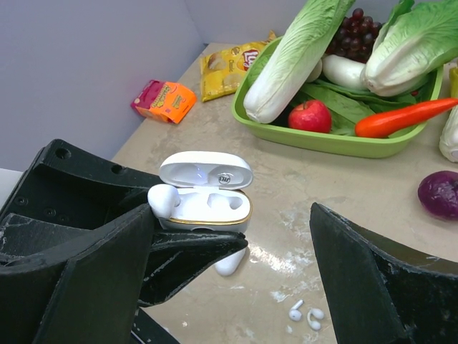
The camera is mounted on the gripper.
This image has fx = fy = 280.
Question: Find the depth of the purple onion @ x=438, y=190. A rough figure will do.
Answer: roughly 39 centimeters

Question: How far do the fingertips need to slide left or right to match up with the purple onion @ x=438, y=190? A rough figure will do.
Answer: right 29 centimeters

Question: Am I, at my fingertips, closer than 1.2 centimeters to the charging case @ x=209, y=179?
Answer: no

